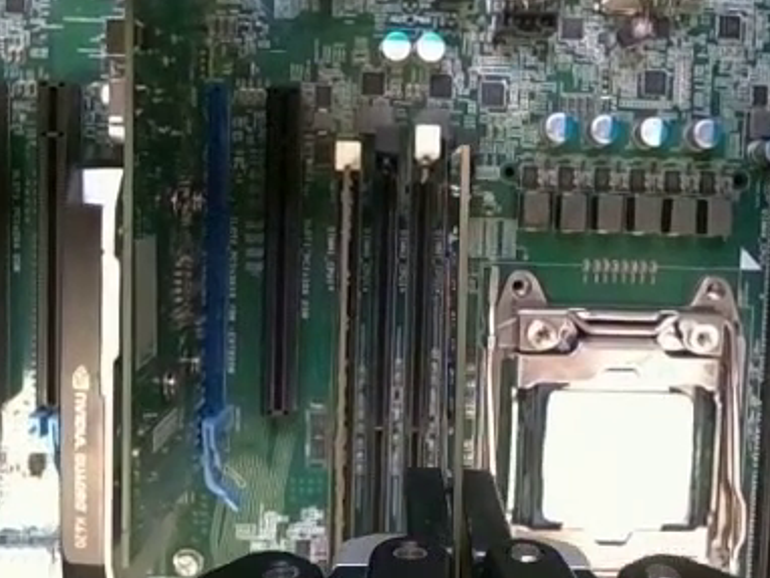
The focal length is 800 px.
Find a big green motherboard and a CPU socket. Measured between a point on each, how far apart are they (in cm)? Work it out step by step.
Big green motherboard: pixel (379, 141), depth ≈ 20.6 cm
CPU socket: pixel (613, 403), depth ≈ 22.2 cm
Gap in the image plane ≈ 9.7 cm
Depth gap = 22.2 - 20.6 = 1.6 cm
Straight-line distance = sqrt(gap in the image plane^2 + depth gap^2) = sqrt(9.7^2 + 1.6^2) = 9.8 cm
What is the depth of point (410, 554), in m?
0.111
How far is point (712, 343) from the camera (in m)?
0.224
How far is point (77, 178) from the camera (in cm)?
15.7
